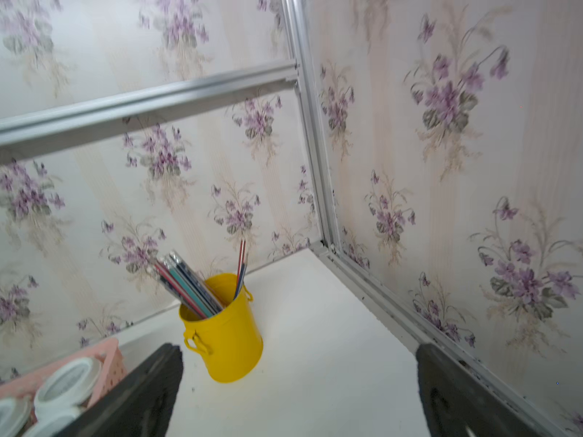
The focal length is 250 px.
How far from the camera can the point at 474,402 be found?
6.5cm

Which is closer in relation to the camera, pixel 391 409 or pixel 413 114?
pixel 391 409

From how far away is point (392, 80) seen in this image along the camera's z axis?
34.6 centimetres

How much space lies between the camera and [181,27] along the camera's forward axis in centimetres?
45.6

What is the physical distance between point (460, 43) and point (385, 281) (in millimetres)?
390

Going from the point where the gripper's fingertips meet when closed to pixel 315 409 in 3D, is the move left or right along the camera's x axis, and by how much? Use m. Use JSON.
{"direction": "right", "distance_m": 0.029}

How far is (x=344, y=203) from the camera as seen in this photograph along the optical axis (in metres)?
0.58

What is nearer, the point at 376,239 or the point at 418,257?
the point at 418,257

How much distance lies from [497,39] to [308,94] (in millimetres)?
362

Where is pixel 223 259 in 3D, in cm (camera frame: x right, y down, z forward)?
(-16.6, 9.5, 60.5)

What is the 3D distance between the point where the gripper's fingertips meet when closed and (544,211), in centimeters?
28.1

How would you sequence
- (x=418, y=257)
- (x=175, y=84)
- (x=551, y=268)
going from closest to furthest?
(x=551, y=268) < (x=418, y=257) < (x=175, y=84)

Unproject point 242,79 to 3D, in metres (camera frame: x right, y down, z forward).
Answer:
(-0.098, -0.262, 0.491)

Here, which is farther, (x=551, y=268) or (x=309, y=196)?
(x=309, y=196)

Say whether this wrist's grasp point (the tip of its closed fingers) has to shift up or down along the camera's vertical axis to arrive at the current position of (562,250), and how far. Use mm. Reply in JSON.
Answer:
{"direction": "up", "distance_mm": 23}

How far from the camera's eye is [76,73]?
1.389 ft

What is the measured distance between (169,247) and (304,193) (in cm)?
34.1

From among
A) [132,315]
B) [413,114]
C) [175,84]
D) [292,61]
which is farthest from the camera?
[132,315]

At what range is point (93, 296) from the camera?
1.714 ft

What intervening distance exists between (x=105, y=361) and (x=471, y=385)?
433 mm

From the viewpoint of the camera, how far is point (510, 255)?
0.27 meters

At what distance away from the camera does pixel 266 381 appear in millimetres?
349

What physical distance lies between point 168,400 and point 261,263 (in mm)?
564

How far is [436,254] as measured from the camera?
0.37 m

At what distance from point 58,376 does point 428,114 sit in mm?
587

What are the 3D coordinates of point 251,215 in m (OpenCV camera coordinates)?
(-0.098, -0.008, 0.604)

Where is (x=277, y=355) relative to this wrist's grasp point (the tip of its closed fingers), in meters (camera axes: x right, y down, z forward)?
(-0.023, 0.148, 0.286)
